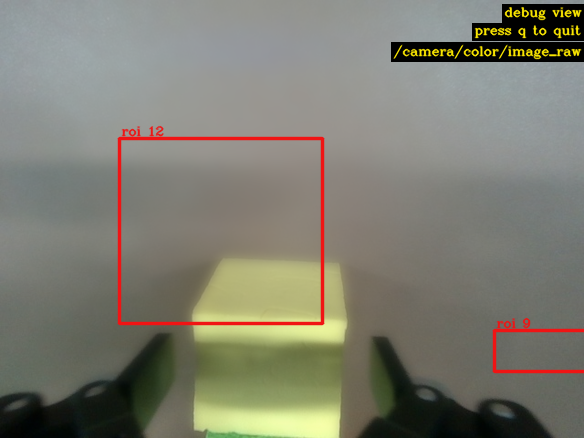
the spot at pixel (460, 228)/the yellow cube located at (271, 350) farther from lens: the spot at pixel (460, 228)
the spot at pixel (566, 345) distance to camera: 20.1 cm
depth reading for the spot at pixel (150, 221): 18.7 cm
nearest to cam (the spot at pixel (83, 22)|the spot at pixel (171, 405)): the spot at pixel (83, 22)
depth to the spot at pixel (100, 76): 16.8 cm
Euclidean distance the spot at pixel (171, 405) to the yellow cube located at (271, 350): 12.4 cm
